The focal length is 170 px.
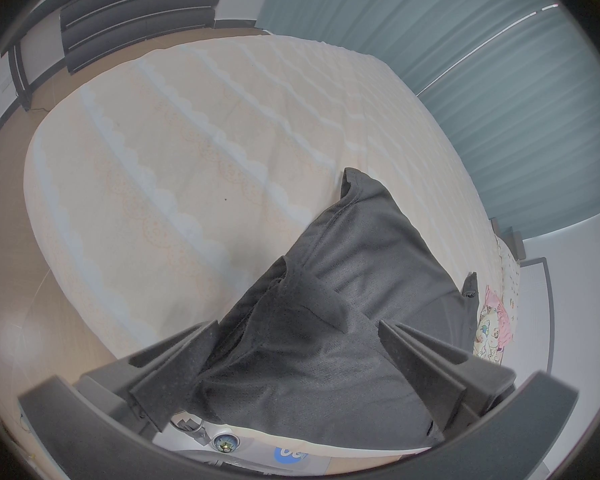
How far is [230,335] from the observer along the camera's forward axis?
0.348 feet

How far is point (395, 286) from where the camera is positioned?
166 mm

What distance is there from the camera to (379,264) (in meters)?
0.17

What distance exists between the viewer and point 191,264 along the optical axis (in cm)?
11.1

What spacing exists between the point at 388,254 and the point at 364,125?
23.6 cm

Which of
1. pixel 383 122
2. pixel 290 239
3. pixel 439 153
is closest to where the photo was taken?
pixel 290 239

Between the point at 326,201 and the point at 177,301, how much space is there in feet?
0.52

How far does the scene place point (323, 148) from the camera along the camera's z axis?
0.655 feet

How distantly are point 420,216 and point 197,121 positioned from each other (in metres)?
0.35

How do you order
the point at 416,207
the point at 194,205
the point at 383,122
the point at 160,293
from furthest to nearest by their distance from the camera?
the point at 383,122 > the point at 416,207 > the point at 194,205 > the point at 160,293

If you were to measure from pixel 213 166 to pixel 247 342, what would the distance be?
14.1 centimetres

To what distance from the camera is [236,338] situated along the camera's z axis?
0.351 feet

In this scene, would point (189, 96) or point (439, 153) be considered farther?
point (439, 153)

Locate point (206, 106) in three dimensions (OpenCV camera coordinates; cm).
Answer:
(-9.9, -14.2, 14.3)

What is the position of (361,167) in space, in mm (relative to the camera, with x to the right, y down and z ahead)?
(85, -98, 221)

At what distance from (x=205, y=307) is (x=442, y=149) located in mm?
916

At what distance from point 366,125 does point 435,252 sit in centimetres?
26.4

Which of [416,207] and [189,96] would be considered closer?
[189,96]

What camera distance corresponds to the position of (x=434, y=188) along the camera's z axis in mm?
350

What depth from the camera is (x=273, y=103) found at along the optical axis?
186 millimetres

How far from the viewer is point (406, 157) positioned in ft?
1.02

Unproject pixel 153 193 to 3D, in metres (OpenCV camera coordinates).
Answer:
(-0.112, -0.035, 0.106)

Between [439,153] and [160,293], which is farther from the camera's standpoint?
[439,153]
